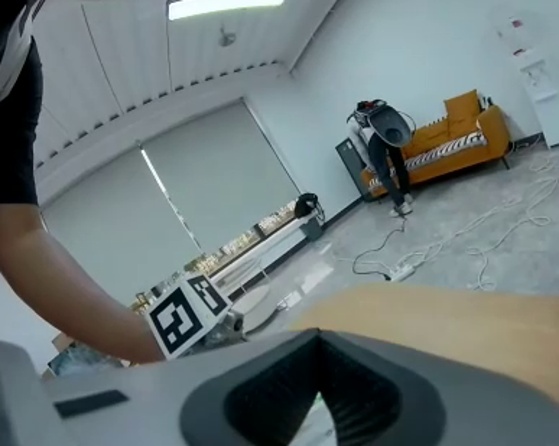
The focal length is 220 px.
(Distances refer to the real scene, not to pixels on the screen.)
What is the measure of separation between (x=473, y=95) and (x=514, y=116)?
49.6 centimetres

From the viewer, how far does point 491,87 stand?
1.350 meters

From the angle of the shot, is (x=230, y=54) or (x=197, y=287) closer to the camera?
(x=197, y=287)

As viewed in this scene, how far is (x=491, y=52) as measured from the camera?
3.830 feet

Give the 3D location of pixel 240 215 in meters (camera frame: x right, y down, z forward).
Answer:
(-0.582, -0.107, 3.299)

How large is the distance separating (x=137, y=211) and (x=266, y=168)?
1975 mm

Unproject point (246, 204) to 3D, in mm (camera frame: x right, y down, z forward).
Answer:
(-504, -282, 3341)

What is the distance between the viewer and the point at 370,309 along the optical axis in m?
0.384

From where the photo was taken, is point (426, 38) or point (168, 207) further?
point (168, 207)

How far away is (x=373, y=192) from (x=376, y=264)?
5.229 ft

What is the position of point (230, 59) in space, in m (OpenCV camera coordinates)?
(-0.818, -2.393, 2.858)

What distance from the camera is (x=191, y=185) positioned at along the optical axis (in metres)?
3.120

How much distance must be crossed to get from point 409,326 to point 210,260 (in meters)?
3.149

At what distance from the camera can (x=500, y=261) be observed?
68.1 centimetres

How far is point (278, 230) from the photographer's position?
11.277 feet

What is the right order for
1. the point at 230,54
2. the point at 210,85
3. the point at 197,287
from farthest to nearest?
the point at 210,85
the point at 230,54
the point at 197,287

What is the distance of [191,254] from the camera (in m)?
3.034

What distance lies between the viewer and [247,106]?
11.370 ft

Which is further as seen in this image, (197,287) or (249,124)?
(249,124)

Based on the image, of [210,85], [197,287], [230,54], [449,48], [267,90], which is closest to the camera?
[197,287]

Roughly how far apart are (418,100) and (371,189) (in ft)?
4.357

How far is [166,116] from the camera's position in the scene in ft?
9.710

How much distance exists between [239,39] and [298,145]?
1.815m
